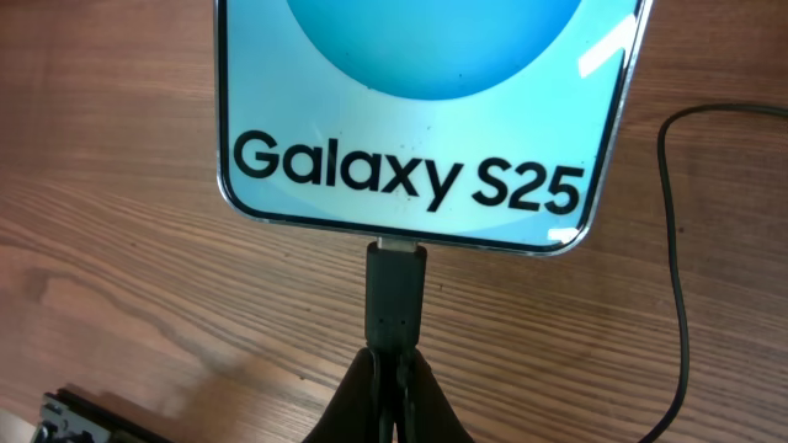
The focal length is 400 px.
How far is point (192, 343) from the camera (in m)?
0.399
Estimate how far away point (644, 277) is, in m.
0.273
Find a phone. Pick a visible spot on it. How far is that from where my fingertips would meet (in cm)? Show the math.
Where the fingertips would meet: pixel (389, 367), depth: about 9.5 cm
Phone: pixel (420, 112), depth: about 6.9 cm
Forward = object depth - fingertip depth = 6.9 - 9.5 = -2.6 cm
Right of the fingertips: about 0.5 cm
Down from the fingertips: about -5.3 cm
Distance = sqrt(forward^2 + right^2 + down^2) = sqrt((-2.6)^2 + 0.5^2 + (-5.3)^2) = 5.9 cm
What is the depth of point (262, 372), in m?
0.369
